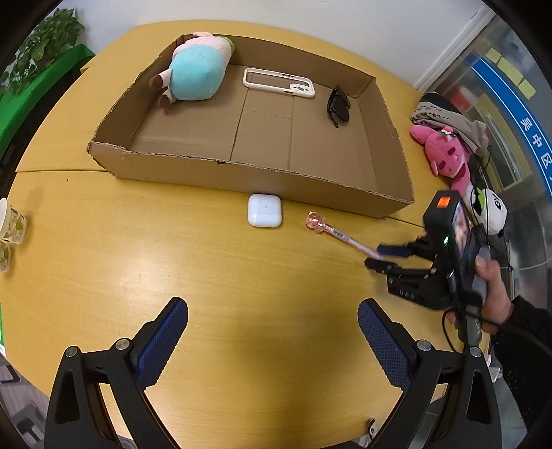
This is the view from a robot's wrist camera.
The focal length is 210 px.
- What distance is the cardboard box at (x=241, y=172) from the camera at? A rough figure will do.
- 21 cm.
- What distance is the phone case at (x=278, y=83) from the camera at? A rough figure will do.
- 36 cm.
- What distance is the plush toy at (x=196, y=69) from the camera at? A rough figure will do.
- 22 cm.
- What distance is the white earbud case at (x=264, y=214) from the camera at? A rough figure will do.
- 25 cm.
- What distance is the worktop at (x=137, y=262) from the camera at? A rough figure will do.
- 21 cm.
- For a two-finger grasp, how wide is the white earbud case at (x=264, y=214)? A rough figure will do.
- 4 cm.
